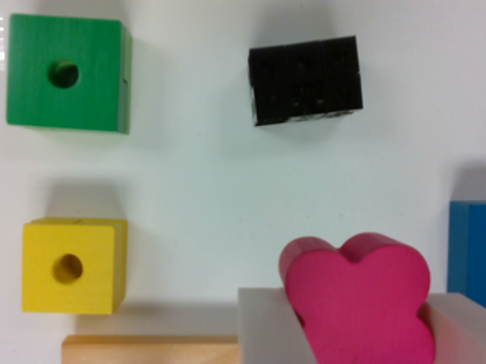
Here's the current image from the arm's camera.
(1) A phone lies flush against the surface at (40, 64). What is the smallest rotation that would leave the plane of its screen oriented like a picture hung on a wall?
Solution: 89°.
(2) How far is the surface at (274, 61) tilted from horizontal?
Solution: 10°.
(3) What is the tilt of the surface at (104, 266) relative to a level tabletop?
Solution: 2°.
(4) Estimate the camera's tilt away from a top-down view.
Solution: 3°.
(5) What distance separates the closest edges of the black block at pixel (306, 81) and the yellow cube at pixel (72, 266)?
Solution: 9.6 cm.
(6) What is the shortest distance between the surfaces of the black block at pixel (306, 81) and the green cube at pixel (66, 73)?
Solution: 6.9 cm.
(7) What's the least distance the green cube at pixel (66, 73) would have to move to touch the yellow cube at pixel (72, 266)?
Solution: 5.1 cm.
